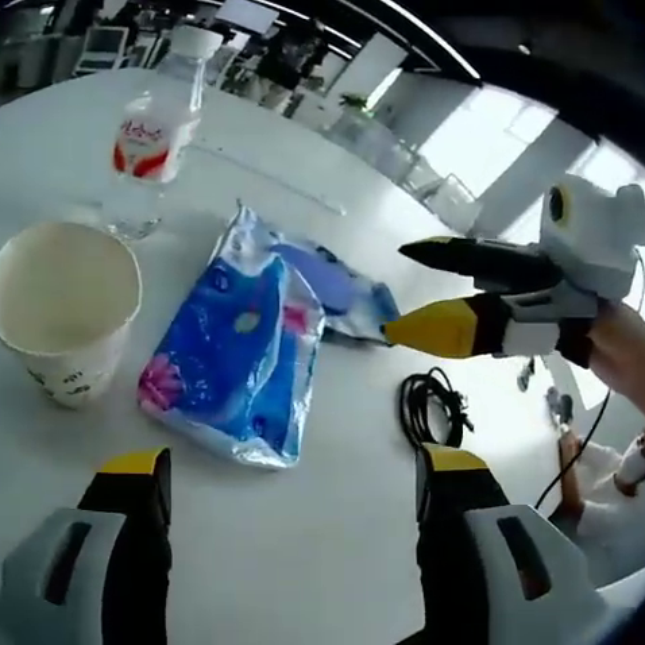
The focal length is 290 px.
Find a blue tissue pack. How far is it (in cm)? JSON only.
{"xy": [231, 342], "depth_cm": 17.9}
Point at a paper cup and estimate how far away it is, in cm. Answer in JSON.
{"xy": [62, 308], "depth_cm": 11.9}
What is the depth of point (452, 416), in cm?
29.1
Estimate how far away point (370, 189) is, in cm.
67.2
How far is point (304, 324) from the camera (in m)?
0.227
